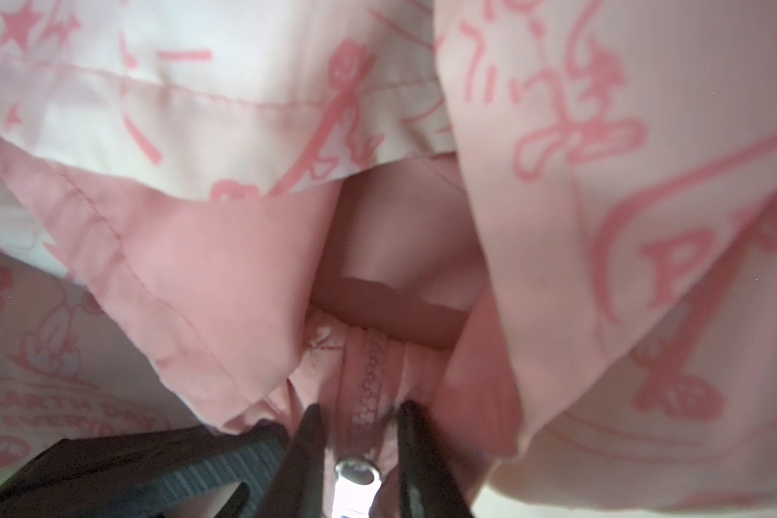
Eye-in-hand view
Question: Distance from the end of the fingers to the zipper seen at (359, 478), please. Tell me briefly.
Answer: The distance from the fingertips to the zipper seen at (359, 478) is 13 millimeters.

